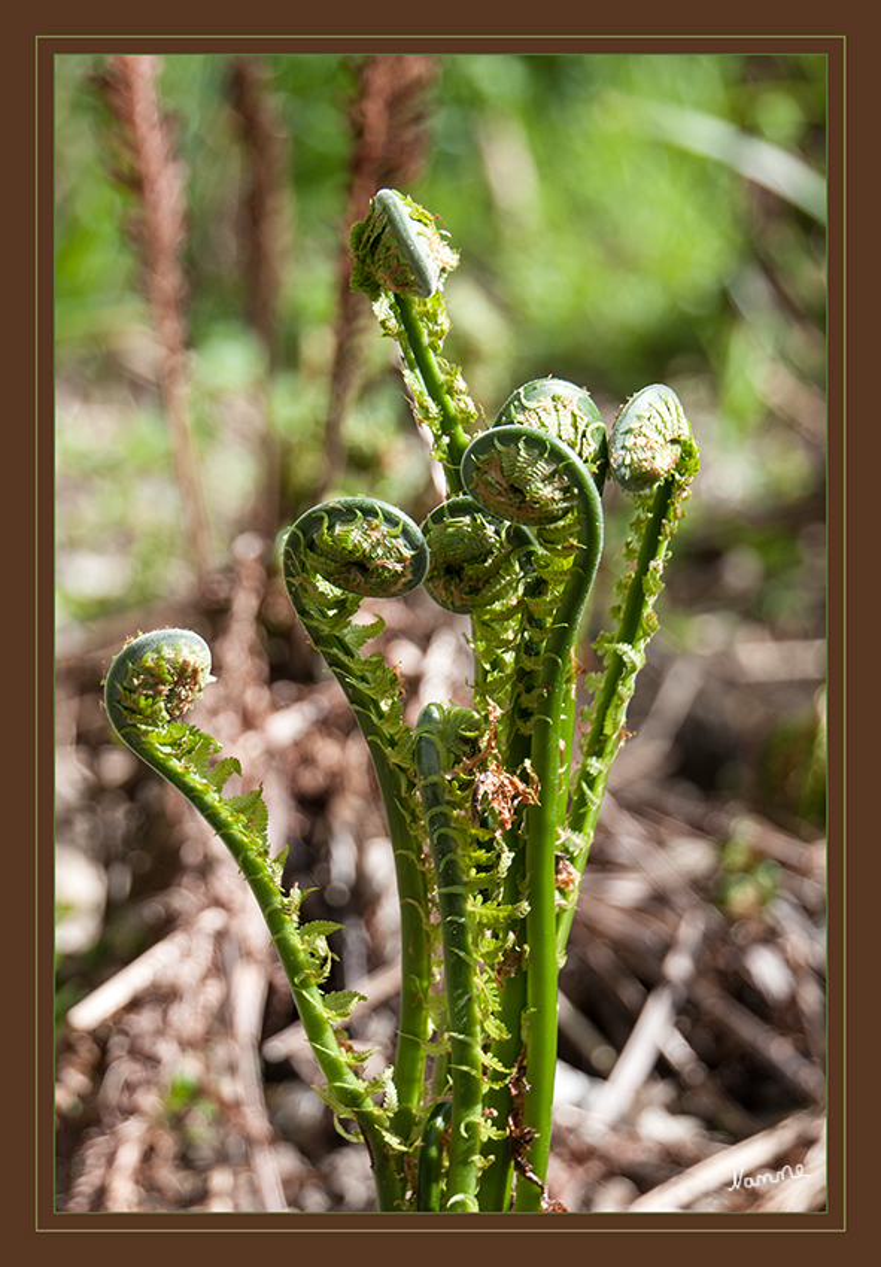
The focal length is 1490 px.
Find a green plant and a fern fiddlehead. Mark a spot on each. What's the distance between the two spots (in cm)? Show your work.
Green plant: pixel (456, 763), depth ~ 35.7 cm
Fern fiddlehead: pixel (570, 549), depth ~ 34.5 cm
Gap in the image plane ~ 5.7 cm
Depth gap = 35.7 - 34.5 = 1.2 cm
Straight-line distance = sqrt(gap in the image plane**2 + depth gap**2) = sqrt(5.7**2 + 1.2**2) = 5.8 cm
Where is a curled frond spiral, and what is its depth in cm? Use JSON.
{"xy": [358, 547], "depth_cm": 33.8}
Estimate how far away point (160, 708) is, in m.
0.352
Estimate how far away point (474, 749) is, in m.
0.358
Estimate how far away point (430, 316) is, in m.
0.364
